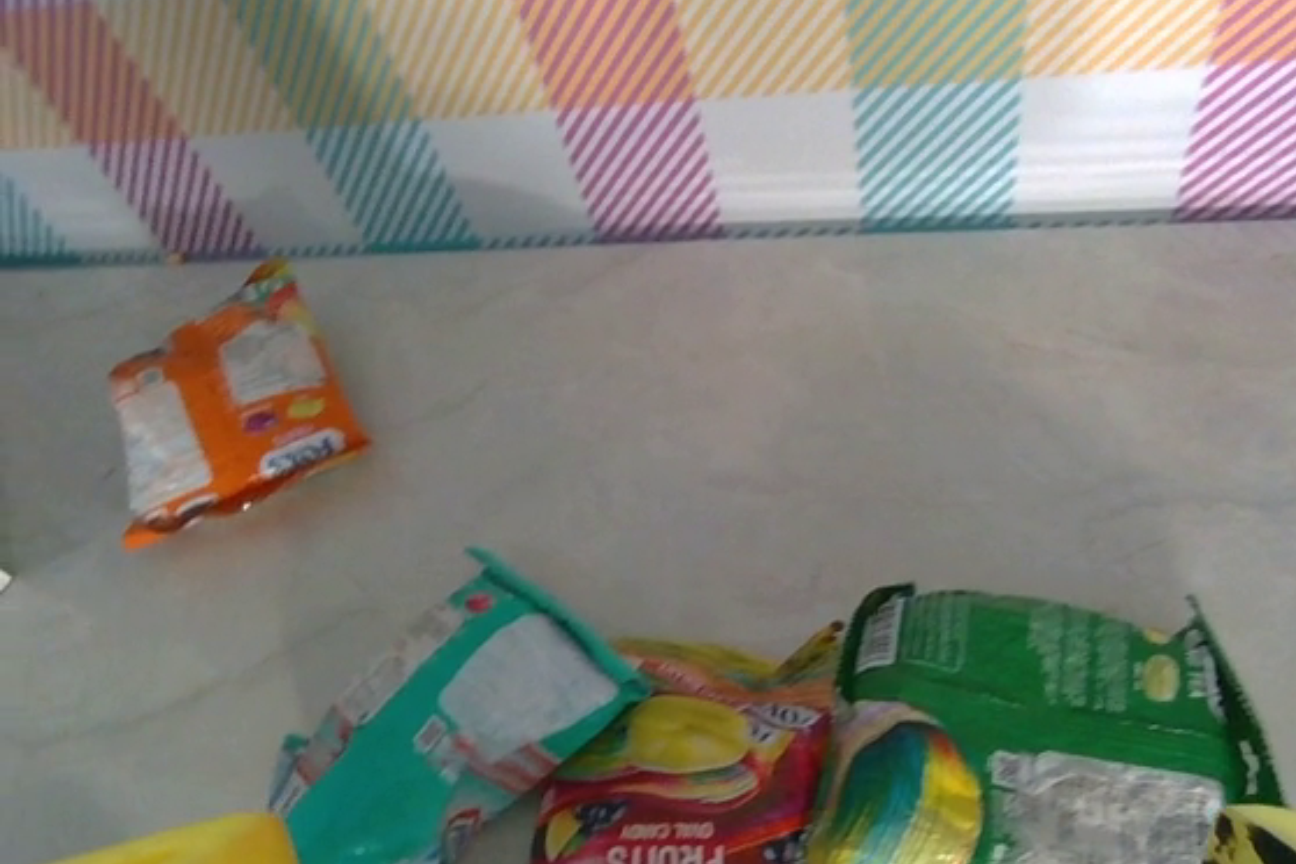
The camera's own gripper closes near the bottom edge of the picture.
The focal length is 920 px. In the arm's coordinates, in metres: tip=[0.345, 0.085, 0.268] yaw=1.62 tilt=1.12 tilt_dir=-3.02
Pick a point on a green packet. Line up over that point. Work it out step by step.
Green packet: at (1057, 767)
Spot straight below the gripper: below the picture
Gap right in the picture ≈ 0.075 m
Gap up in the picture ≈ 0.091 m
Picture right, in the arm's axes = (cos(yaw), sin(yaw)) = (cos(1.62), sin(1.62)) = (-0.049, 0.999)
Picture up, in the arm's axes = (-sin(yaw), cos(yaw)) = (-0.999, -0.049)
Move = gap right × picture right + gap up × picture up = 0.075 × (-0.049, 0.999) + 0.091 × (-0.999, -0.049) = (-0.095, 0.070) m
New position = tip + move = (0.345, 0.085) + (-0.095, 0.070) = (0.250, 0.155) m
Length of the move = √((-0.095)² + 0.070²) = 0.118 m
Lined up before moving (within 0.02 m)? 0.118 ≥ 0.02, so no
